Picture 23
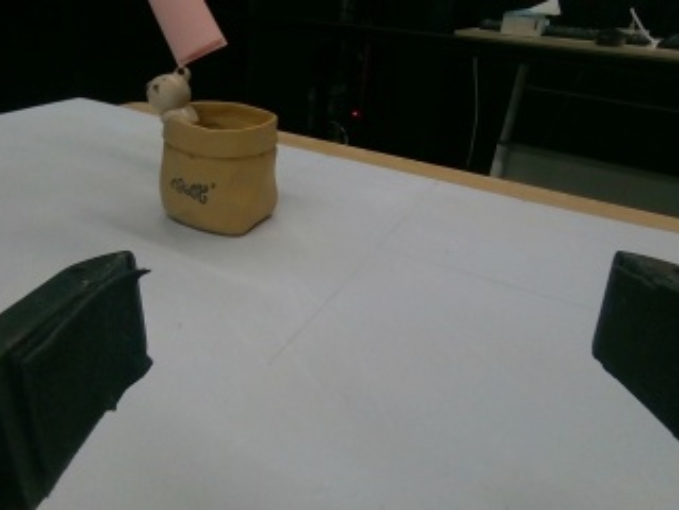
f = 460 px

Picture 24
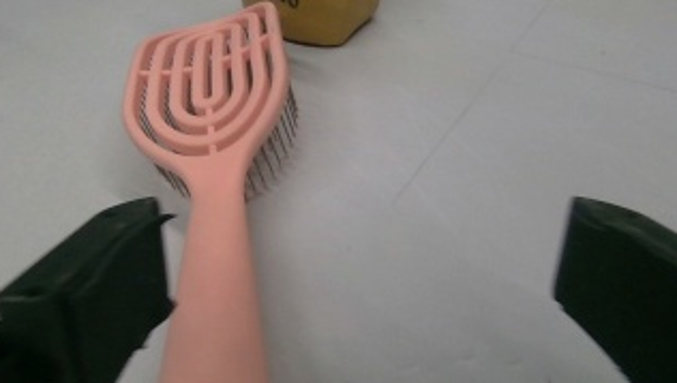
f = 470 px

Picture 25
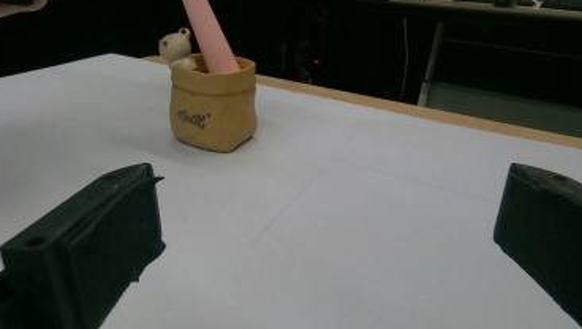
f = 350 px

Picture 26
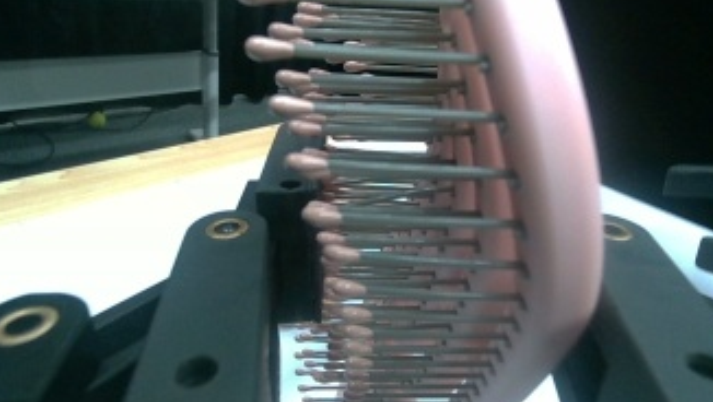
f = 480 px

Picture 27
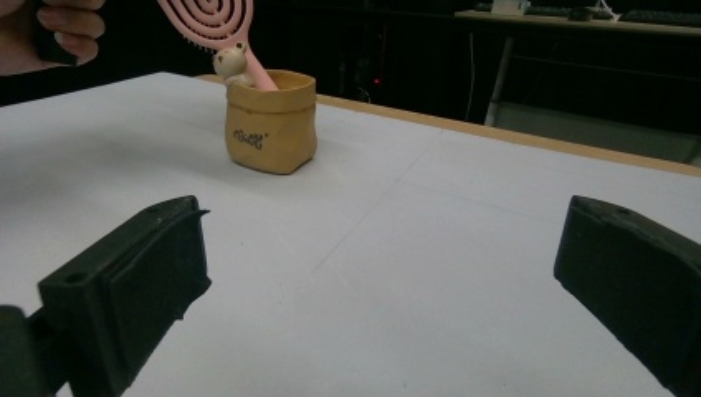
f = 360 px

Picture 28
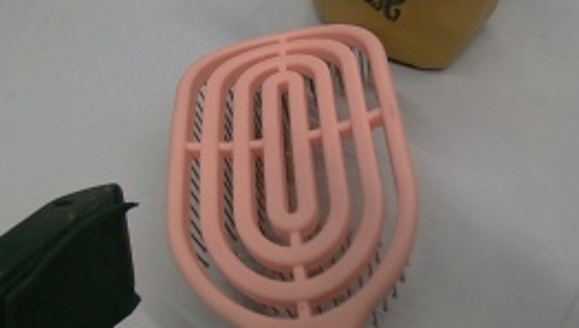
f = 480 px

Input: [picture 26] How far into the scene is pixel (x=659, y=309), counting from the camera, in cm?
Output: It's about 6.1 cm away.
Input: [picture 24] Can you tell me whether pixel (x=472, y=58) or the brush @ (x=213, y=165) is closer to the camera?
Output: The brush @ (x=213, y=165) is closer.
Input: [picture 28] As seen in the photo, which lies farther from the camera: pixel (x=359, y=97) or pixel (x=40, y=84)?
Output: Pixel (x=40, y=84), it's more distant.
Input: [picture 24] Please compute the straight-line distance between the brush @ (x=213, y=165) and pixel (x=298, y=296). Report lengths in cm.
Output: 5.8 cm or so.
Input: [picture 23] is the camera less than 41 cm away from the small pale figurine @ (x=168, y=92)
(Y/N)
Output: Y.
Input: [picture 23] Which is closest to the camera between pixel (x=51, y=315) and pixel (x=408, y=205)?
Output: Pixel (x=51, y=315), it seems.
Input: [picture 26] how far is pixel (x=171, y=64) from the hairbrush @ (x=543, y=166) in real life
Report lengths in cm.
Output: Roughly 188.3 cm.
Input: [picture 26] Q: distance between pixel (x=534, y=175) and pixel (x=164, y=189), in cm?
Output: They're about 41.0 cm apart.
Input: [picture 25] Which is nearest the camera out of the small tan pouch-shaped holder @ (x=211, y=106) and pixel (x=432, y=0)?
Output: The small tan pouch-shaped holder @ (x=211, y=106).
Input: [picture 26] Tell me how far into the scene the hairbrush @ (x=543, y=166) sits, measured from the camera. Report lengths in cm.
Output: Its depth is about 5.4 cm.
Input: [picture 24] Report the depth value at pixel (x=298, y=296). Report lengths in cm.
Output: 16.3 cm from the camera.
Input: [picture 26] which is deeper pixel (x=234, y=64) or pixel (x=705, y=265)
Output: Pixel (x=234, y=64), I'd say.
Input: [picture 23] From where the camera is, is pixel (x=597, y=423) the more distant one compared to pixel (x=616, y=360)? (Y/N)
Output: Y.
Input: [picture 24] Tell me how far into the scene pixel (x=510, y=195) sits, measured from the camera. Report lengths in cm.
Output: Somewhere near 19.1 cm.
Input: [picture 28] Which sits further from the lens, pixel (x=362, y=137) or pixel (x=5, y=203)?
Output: It would be pixel (x=5, y=203).
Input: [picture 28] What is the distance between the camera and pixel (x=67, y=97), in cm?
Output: 21.4 cm, roughly.
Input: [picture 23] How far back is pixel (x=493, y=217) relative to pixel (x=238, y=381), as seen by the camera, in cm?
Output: About 16.7 cm.
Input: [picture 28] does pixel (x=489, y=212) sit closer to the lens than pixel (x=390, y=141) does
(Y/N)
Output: N.
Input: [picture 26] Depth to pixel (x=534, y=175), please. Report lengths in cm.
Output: 5.4 cm or so.
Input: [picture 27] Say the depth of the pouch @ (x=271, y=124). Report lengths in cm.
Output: I'd say 29.9 cm.
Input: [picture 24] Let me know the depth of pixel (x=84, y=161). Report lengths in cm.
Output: That's 21.9 cm.
